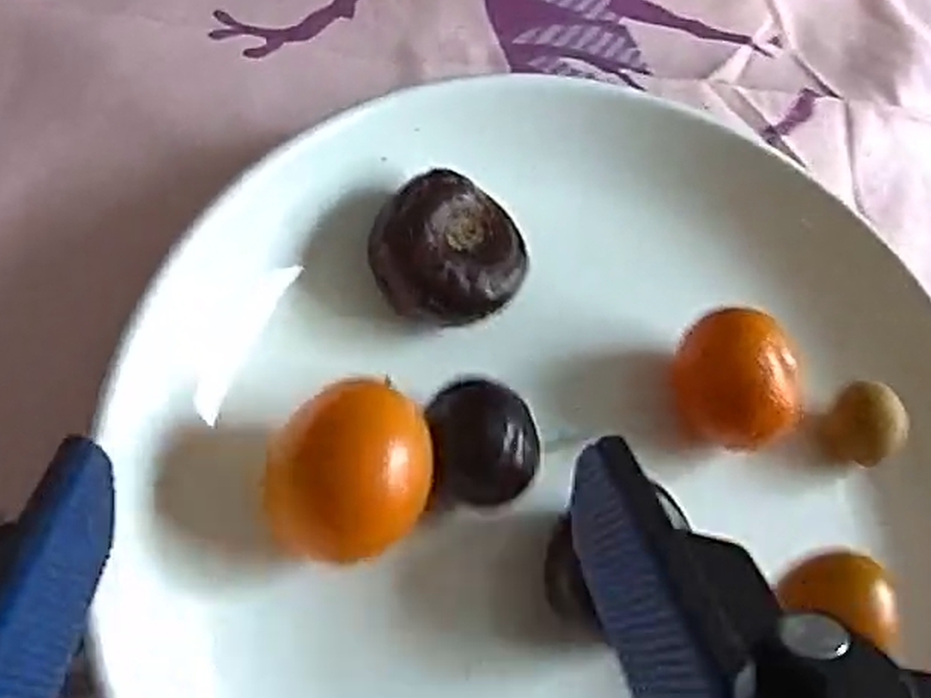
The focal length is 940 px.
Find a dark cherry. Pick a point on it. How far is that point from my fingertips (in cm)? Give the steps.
Where the fingertips would meet: at (337, 454), depth: about 13.1 cm
Dark cherry: at (444, 251), depth: about 22.9 cm
Forward = object depth - fingertip depth = 22.9 - 13.1 = 9.8 cm
Right of the fingertips: about 2.6 cm
Down from the fingertips: about -2.5 cm
Distance = sqrt(forward^2 + right^2 + down^2) = sqrt(9.8^2 + 2.6^2 + (-2.5)^2) = 10.4 cm
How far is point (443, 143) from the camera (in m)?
0.249
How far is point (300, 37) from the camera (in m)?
0.293
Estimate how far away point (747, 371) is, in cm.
21.7
